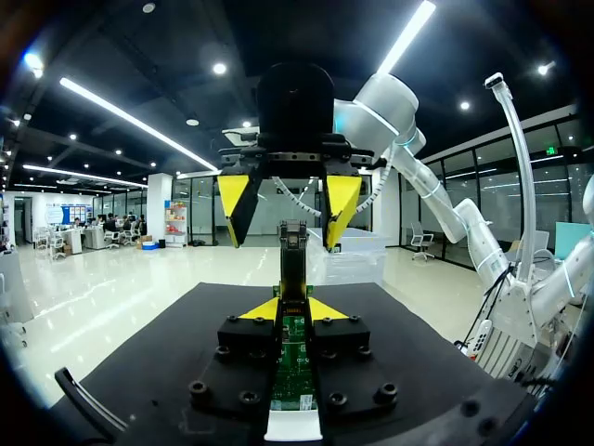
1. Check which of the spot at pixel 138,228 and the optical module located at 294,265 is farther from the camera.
The spot at pixel 138,228 is the farther one.
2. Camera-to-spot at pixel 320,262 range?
That's 8.3 feet.
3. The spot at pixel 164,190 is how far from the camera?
Its depth is about 16.3 feet.
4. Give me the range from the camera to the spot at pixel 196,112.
The camera is 8.2 feet from the spot at pixel 196,112.
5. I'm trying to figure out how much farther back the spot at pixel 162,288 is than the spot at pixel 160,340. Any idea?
The spot at pixel 162,288 is farther by 6.4 feet.
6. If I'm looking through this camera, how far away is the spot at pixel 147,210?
I'd estimate 15.6 feet.
